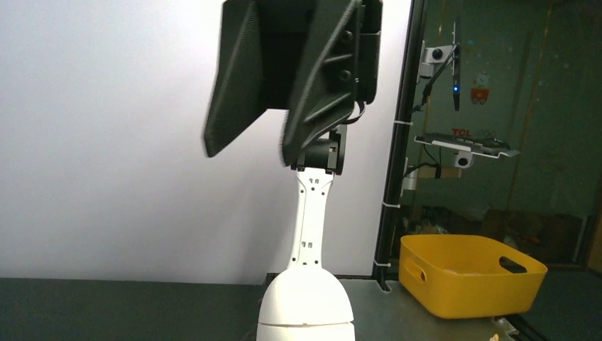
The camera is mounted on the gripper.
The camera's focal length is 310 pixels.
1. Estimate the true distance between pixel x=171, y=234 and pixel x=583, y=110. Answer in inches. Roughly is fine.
141
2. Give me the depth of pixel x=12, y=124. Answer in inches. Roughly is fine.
26
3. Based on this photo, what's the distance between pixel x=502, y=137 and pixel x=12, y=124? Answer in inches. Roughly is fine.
126
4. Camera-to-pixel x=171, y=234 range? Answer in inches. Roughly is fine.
29
